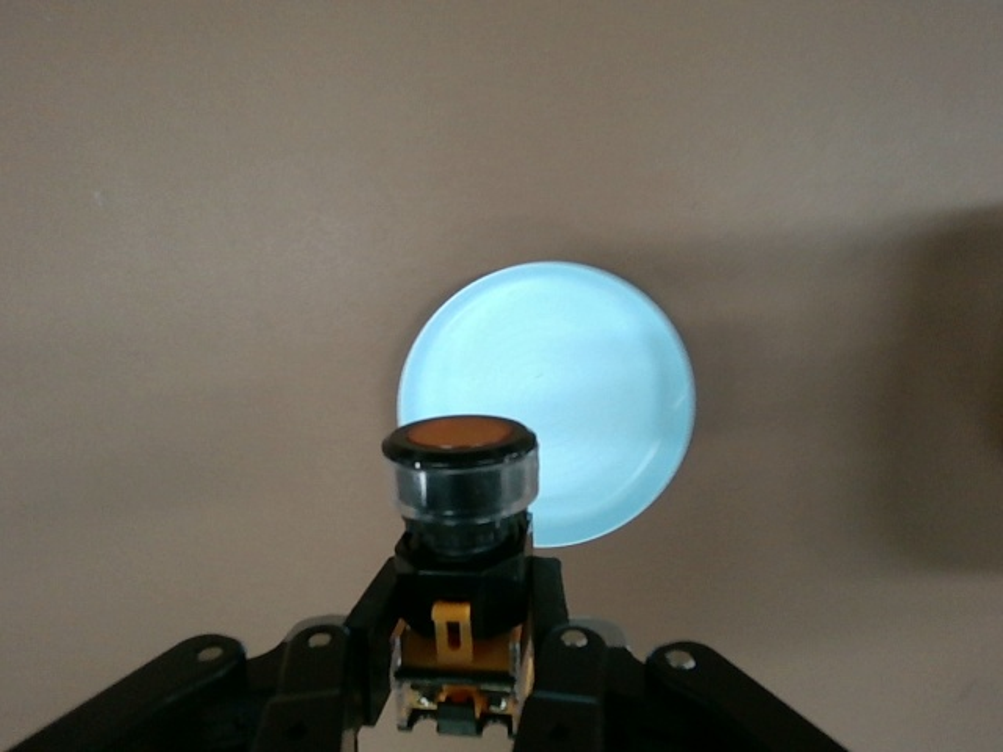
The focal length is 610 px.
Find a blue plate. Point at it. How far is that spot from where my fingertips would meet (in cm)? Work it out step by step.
Where the fingertips would meet: at (468, 612), depth ~ 16.4 cm
Blue plate: at (555, 345), depth ~ 38.8 cm
Ahead = object depth - fingertip depth = 38.8 - 16.4 = 22.4 cm
Right of the fingertips ~ 4.2 cm
Down from the fingertips ~ -8.6 cm
Straight-line distance = sqrt(ahead**2 + right**2 + down**2) = sqrt(22.4**2 + 4.2**2 + (-8.6)**2) = 24.4 cm
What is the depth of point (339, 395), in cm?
39.9
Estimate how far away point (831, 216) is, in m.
0.379
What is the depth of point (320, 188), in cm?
37.1
